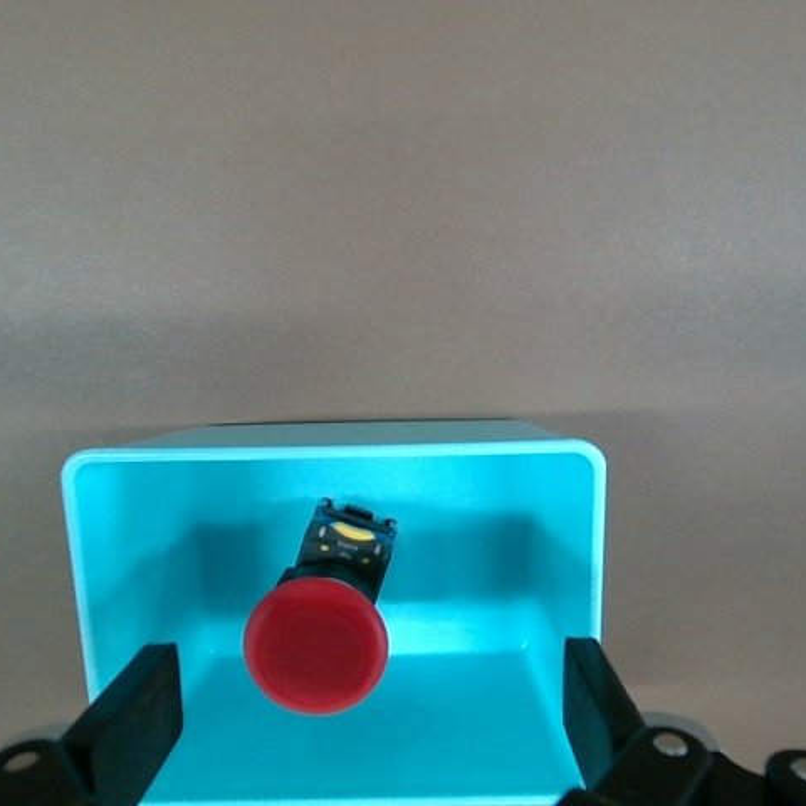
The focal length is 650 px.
* **pixel of the red button:** (314, 645)
* **cyan bin pixel:** (334, 450)
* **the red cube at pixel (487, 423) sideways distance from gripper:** Can't see any red cube.
